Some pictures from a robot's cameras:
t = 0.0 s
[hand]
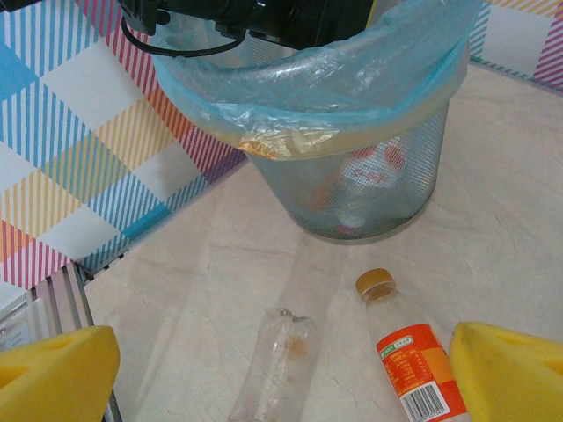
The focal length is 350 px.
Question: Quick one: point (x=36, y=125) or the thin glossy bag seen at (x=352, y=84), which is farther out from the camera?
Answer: Point (x=36, y=125) sits farther back.

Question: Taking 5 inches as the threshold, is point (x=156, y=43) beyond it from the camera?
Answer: yes

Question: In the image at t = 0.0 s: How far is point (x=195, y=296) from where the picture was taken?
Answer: It's roughly 18.5 inches from the lens.

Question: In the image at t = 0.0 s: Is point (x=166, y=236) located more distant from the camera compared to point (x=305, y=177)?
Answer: yes

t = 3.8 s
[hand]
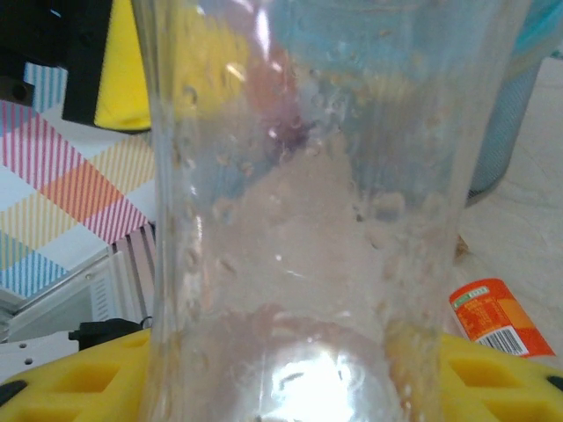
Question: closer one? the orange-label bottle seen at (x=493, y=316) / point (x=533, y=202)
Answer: The orange-label bottle seen at (x=493, y=316) is in front.

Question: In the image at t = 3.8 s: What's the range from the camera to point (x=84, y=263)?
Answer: About 24.7 inches from the camera.

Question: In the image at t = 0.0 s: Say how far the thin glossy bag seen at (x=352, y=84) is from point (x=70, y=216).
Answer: Best guess: 19.4 inches.

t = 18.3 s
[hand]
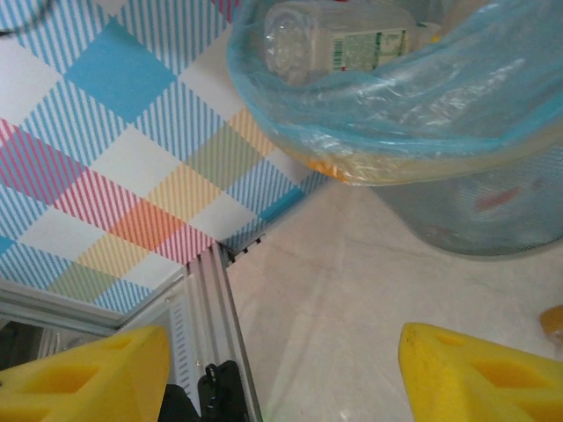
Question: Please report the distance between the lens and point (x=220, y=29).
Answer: Estimated at 15.5 inches.

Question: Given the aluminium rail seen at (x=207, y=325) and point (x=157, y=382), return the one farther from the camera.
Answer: Looks like the aluminium rail seen at (x=207, y=325).

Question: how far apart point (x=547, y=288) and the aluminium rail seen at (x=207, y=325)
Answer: roughly 17.3 inches

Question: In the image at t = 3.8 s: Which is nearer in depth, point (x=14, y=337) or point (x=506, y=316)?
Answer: Point (x=506, y=316).

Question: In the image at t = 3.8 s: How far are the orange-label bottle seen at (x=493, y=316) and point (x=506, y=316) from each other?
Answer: Around 0.4 inches, point to point.

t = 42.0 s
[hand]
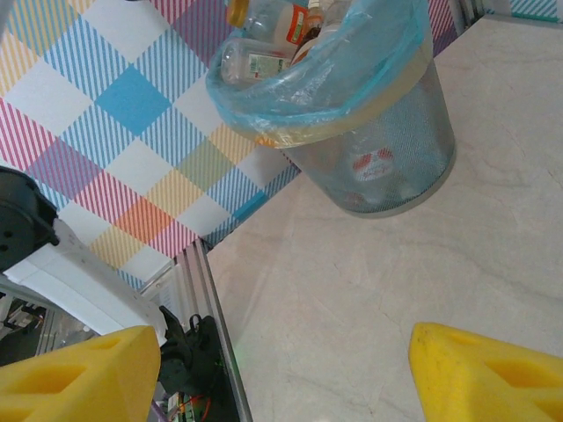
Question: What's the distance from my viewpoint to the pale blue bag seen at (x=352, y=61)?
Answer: 12.3 inches, roughly.

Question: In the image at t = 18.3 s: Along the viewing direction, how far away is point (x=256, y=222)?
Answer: Close to 24.7 inches.

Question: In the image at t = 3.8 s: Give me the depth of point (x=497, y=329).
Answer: The camera is 11.6 inches from point (x=497, y=329).

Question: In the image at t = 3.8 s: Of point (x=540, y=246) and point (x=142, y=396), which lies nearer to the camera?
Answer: point (x=142, y=396)

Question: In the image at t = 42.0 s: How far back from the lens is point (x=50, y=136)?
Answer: Roughly 22.2 inches from the viewpoint.

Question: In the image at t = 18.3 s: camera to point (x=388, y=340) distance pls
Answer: Looks like 14.7 inches.

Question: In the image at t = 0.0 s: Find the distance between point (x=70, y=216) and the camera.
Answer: I'd say 20.9 inches.

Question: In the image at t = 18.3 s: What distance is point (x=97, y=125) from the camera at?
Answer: Its depth is about 16.8 inches.

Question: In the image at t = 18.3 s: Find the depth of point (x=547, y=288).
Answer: 12.3 inches or so.

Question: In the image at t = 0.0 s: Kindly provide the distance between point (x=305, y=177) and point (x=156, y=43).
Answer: About 6.7 inches.

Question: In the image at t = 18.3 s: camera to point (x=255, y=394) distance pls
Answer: 17.4 inches from the camera.

